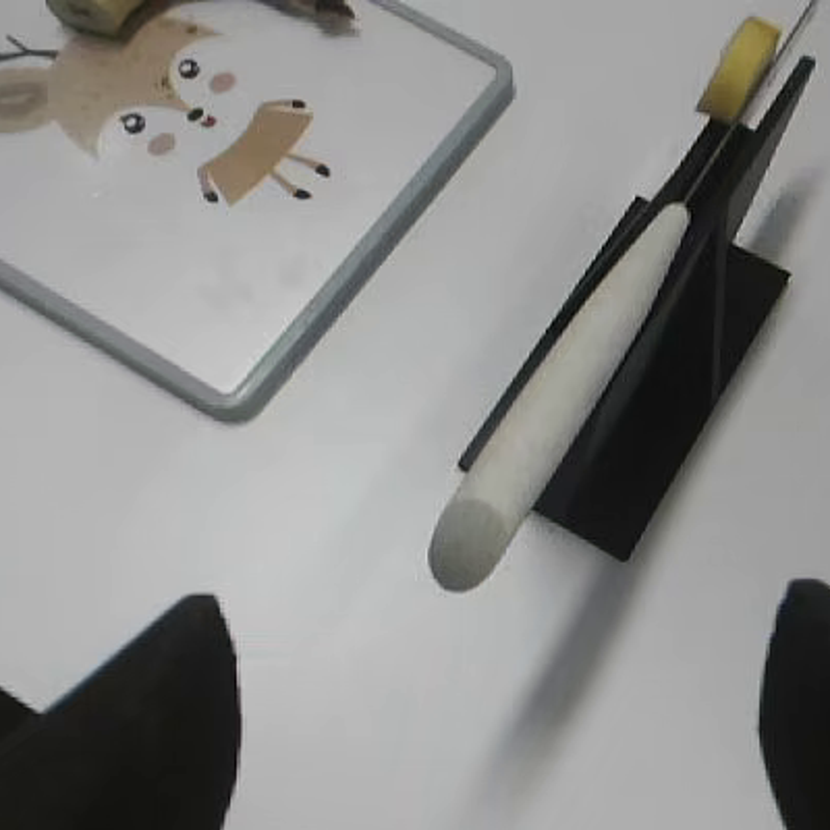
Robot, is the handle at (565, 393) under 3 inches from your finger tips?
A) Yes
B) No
B
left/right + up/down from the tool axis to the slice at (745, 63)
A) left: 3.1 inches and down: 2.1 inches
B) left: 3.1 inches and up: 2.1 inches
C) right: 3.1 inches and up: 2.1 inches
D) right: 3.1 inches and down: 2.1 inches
C
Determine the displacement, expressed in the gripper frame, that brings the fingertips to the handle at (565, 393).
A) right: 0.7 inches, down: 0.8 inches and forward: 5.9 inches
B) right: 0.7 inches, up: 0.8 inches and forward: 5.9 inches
A
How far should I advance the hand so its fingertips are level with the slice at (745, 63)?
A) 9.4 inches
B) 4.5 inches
A
